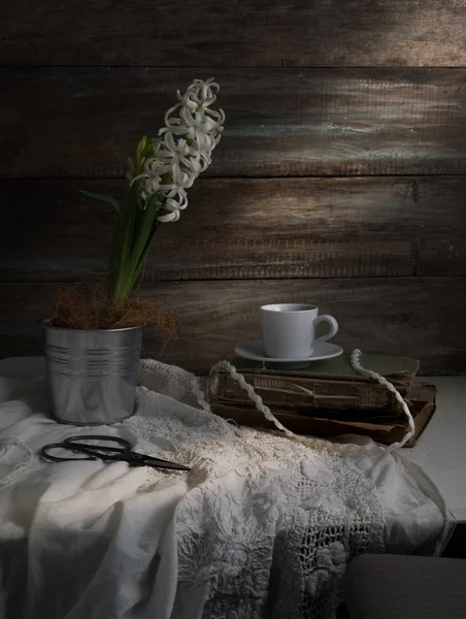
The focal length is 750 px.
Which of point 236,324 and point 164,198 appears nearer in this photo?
point 164,198

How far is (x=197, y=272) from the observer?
4.82ft

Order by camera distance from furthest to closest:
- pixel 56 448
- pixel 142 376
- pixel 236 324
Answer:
pixel 236 324, pixel 142 376, pixel 56 448

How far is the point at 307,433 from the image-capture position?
3.48 feet

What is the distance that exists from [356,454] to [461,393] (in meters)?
0.47

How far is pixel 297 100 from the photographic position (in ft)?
4.70

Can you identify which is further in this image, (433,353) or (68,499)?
(433,353)

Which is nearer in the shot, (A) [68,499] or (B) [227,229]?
(A) [68,499]

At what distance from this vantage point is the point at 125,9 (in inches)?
54.9

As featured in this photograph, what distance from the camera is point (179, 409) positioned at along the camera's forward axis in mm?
1122

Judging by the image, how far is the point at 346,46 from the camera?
1421 millimetres

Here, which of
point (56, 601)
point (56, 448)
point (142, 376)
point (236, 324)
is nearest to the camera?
point (56, 601)

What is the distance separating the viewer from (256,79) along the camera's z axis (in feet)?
4.66

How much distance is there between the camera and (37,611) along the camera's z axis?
30.8 inches

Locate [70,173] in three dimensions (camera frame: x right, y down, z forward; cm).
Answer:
(-31, -26, 143)

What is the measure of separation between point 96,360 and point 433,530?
51 cm

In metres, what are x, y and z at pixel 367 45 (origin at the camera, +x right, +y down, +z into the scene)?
(0.26, -0.50, 1.42)

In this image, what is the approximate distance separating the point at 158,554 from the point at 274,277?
789mm

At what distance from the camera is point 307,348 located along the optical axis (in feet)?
3.73

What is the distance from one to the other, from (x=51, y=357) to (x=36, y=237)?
1.42ft

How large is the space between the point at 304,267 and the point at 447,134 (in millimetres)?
378

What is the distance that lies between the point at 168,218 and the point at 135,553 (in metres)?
0.46

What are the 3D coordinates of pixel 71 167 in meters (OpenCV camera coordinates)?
(-0.31, -0.27, 1.42)
